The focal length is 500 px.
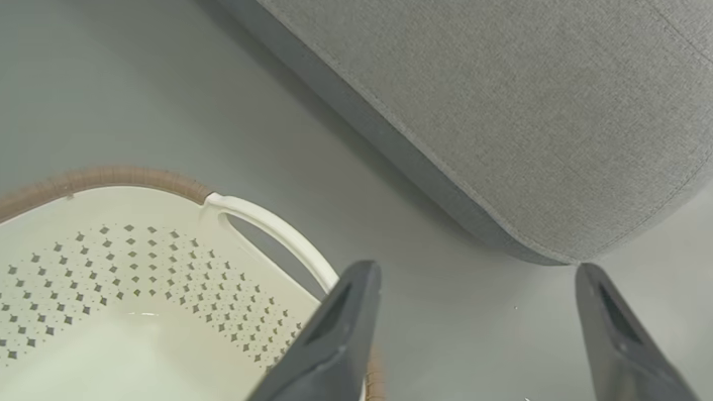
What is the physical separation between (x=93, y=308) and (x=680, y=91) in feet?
1.43

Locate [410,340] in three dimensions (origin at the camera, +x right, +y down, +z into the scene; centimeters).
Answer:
(5.3, 14.1, 47.9)

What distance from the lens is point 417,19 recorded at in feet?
1.26

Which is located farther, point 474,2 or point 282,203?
point 282,203

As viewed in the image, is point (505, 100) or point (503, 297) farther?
point (503, 297)

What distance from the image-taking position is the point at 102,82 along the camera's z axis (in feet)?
1.71

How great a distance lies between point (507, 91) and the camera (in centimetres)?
36.3

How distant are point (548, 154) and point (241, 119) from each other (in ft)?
1.06

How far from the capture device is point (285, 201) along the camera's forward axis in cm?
51.5

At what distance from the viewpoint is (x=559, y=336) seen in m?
0.54

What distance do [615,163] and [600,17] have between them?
0.10 metres

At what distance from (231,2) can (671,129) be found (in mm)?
411

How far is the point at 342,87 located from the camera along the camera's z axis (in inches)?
18.55

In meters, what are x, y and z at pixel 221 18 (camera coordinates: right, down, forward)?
(-0.142, -0.199, 0.606)

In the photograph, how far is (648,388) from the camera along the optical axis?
0.08 m

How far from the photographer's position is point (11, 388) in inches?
13.98

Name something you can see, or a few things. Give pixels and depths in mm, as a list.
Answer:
- basket [27, 193]: 287 mm

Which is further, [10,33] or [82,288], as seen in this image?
[10,33]
